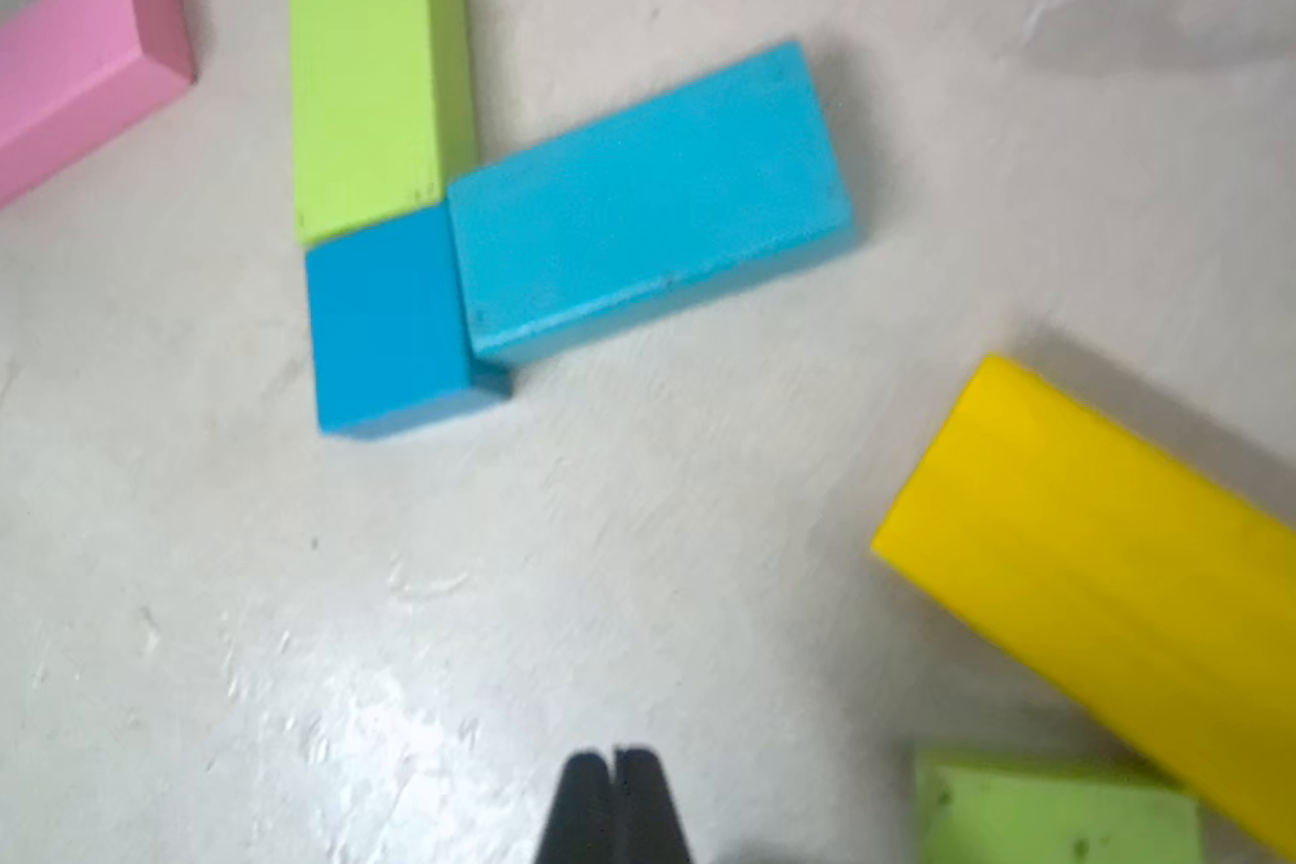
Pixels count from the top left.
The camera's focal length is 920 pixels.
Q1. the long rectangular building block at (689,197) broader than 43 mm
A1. no

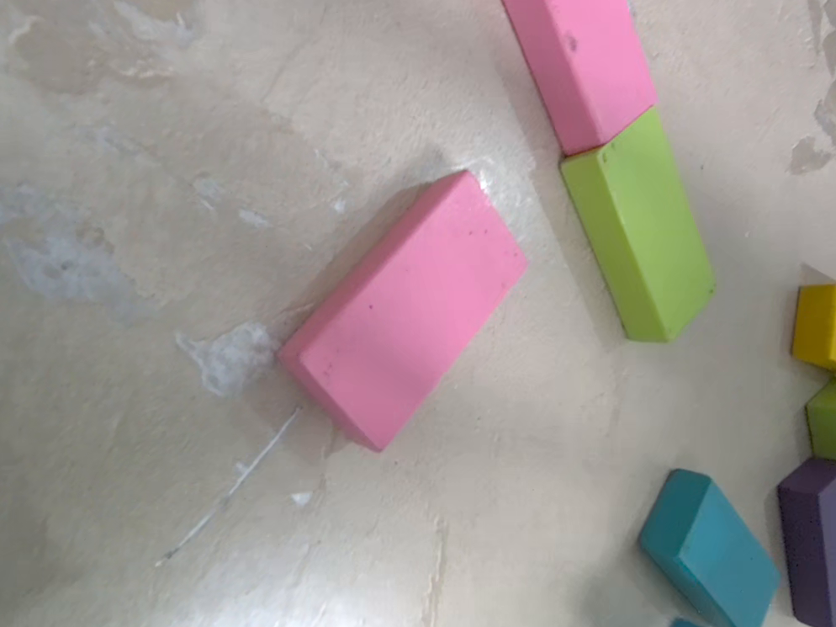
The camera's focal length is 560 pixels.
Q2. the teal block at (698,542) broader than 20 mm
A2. yes

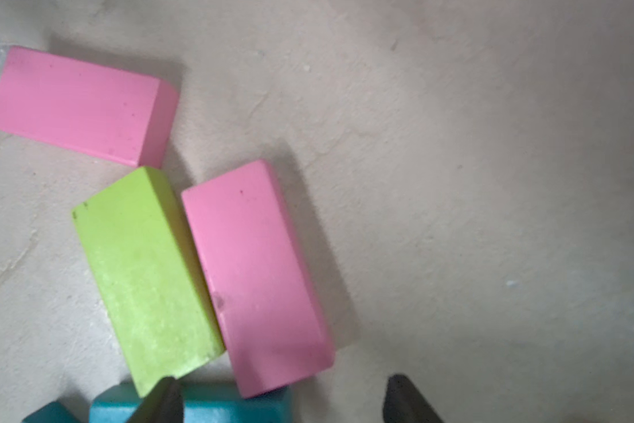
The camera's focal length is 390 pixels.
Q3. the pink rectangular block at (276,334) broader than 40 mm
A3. no

